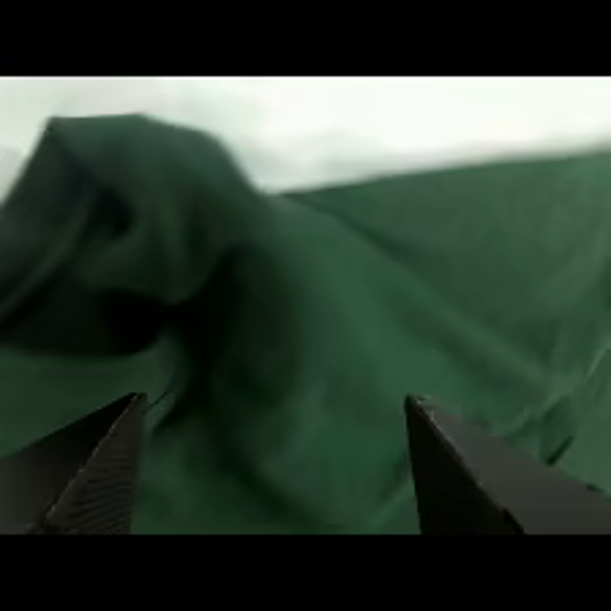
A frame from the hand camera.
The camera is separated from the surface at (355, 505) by 30.7 cm.
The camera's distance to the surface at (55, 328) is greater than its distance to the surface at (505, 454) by 13.1 cm.
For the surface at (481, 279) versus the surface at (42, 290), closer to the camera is the surface at (42, 290).
